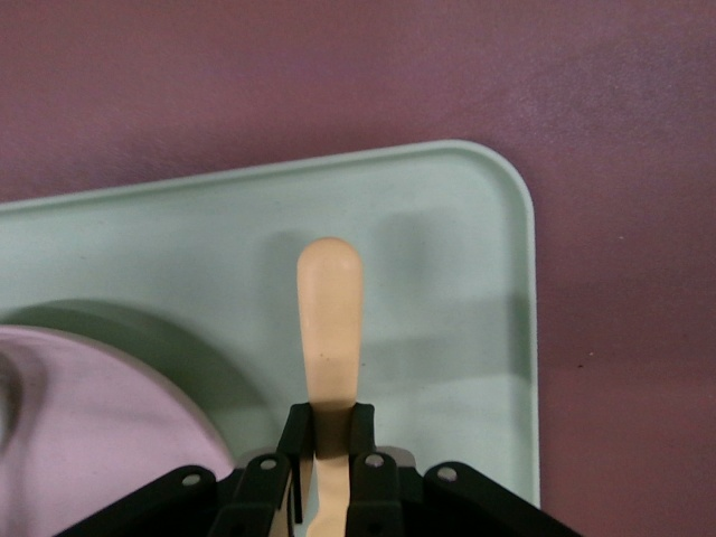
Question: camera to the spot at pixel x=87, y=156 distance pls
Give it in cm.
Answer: 18.4

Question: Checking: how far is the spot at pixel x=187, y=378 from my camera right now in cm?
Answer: 21.0

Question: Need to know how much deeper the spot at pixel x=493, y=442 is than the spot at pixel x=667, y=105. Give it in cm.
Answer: 4.3

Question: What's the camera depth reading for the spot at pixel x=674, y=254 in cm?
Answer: 18.4

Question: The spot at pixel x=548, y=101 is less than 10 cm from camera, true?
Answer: no

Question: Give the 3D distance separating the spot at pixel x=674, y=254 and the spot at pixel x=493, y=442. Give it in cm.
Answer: 11.8

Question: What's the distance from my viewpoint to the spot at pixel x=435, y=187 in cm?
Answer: 17.9

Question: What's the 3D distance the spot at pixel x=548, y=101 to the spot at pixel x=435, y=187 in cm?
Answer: 5.5

